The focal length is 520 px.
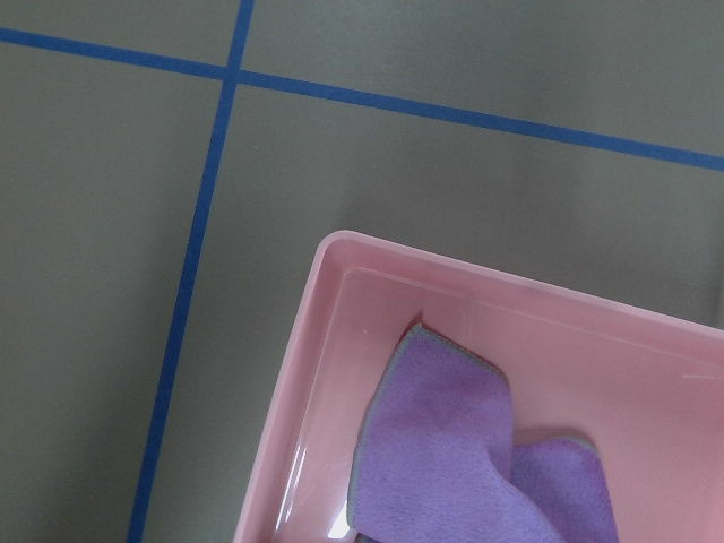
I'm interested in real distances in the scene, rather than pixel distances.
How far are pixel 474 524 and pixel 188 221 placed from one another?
27.0cm

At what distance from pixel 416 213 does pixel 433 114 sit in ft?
0.238

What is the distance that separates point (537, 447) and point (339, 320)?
0.155m

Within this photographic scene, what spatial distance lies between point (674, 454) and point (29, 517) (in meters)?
0.440

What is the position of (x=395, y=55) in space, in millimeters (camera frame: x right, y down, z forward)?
(23, -154, 378)

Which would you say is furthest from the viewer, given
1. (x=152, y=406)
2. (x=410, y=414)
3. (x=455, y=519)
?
(x=152, y=406)

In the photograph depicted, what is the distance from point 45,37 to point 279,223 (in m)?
0.219

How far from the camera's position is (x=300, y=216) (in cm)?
36.9

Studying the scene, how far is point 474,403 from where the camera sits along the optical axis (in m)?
0.335

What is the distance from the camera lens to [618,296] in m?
0.366

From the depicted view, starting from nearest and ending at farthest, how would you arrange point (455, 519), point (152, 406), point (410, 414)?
1. point (455, 519)
2. point (410, 414)
3. point (152, 406)

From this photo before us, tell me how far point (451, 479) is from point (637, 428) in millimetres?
140

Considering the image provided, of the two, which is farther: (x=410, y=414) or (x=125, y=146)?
(x=125, y=146)

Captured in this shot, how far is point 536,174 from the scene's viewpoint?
0.372 m

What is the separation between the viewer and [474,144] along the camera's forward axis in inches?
14.70

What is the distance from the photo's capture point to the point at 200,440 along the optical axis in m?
0.358

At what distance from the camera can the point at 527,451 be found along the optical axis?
34.1cm

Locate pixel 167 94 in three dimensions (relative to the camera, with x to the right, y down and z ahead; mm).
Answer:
(-140, -126, 375)

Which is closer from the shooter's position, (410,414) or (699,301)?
(410,414)

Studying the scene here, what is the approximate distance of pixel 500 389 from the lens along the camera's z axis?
1.123 feet

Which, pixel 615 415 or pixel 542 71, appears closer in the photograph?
pixel 615 415

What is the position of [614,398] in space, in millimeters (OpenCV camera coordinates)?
(171, 88, 355)

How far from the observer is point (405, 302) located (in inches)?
14.13
